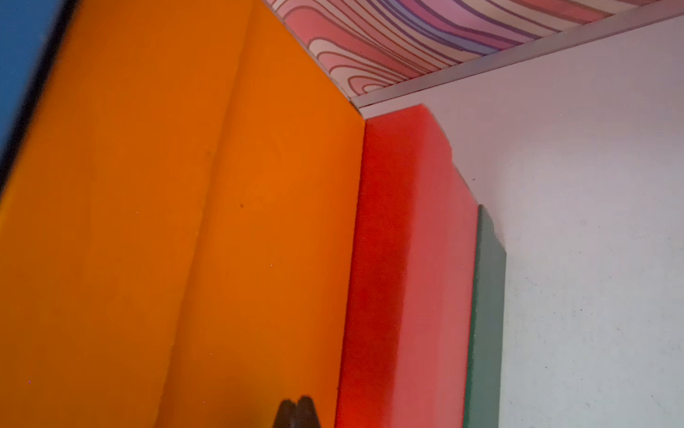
* **the spot at (286,335) or the spot at (135,140) in front:** spot at (135,140)
* **depth at the spot at (255,135) (inches):** 4.0
* **distance between the spot at (315,122) and the spot at (135,140) (inches):** 2.8
